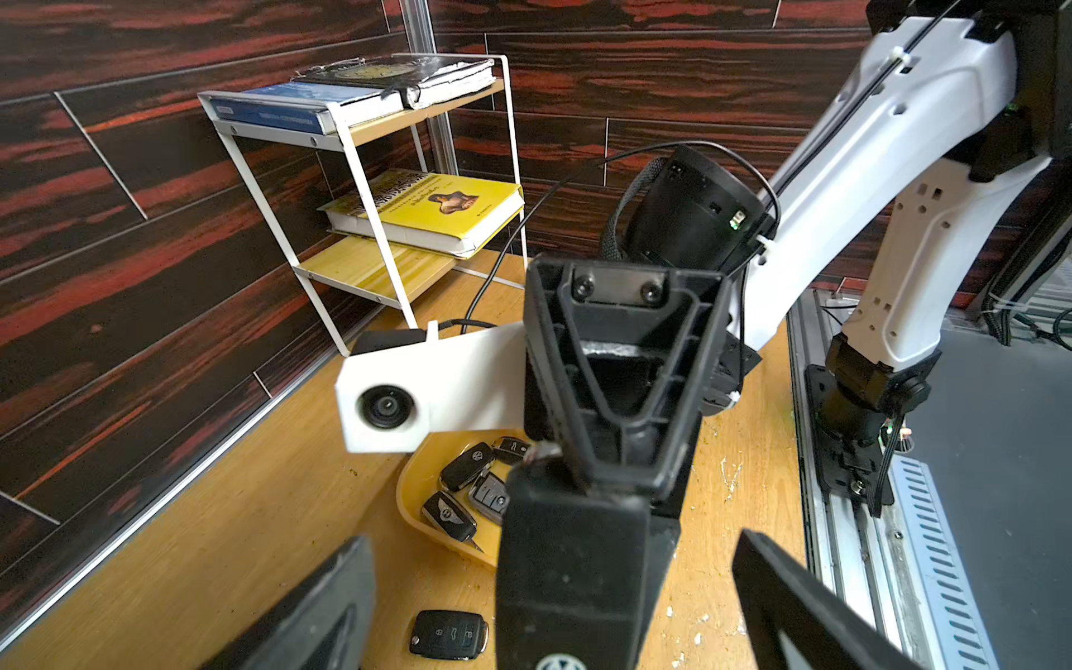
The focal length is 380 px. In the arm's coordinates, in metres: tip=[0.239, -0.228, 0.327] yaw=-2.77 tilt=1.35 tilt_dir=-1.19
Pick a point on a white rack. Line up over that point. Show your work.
White rack: at (376, 234)
Going straight down, the gripper lands: below the image
Gap right in the image ~ -0.181 m
Gap up in the image ~ 0.323 m
Image right, in the arm's axes = (cos(yaw), sin(yaw)) = (cos(-2.77), sin(-2.77)) = (-0.932, -0.363)
Image up, in the arm's axes = (-sin(yaw), cos(yaw)) = (0.363, -0.932)
Move = gap right * image right + gap up * image up = -0.181 * (-0.932, -0.363) + 0.323 * (0.363, -0.932) = (0.286, -0.235) m
Goal = tip + move = (0.239, -0.228) + (0.286, -0.235) = (0.525, -0.463) m
Length of the move = sqrt(0.286**2 + (-0.235)**2) = 0.370 m
Lined up before moving (within 0.02 m)? 0.370 >= 0.02, so no
